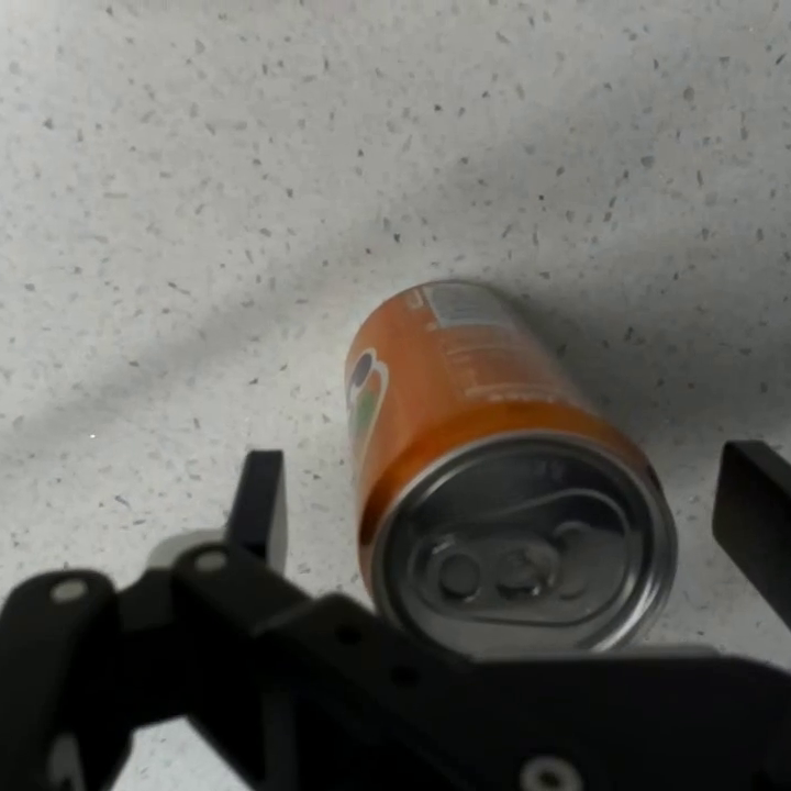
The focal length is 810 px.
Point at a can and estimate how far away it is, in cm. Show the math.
Pixel: (516, 528)
Endpoints: (355, 479), (645, 456)
Apparent span = √((645 − 355)² + (479 − 456)²) = 291 px
Real span ≈ 5.2 cm
Distance from the camera = focal length × real span ÷ apparent span = 810 × 5.2 ÷ 291 = 14.5 cm
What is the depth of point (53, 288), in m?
0.222
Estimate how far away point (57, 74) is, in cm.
20.3
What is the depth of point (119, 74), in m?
0.203
